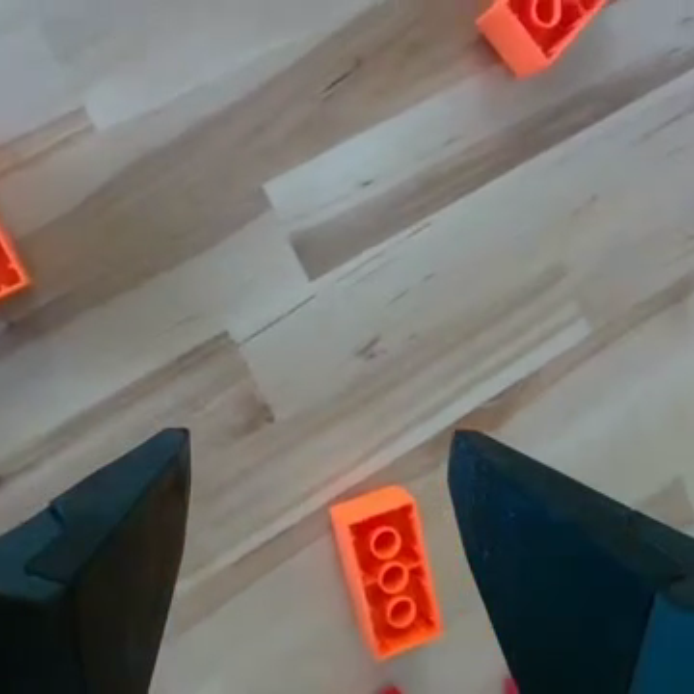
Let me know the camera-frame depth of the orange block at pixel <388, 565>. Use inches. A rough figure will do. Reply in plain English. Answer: The range from the camera to the orange block at pixel <388, 565> is 10 in.
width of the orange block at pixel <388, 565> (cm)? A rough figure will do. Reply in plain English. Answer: The real width of the orange block at pixel <388, 565> is roughly 4 cm.
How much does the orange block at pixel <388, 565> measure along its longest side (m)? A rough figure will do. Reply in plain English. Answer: The object referred to as the orange block at pixel <388, 565> is roughly 0.07 m long.
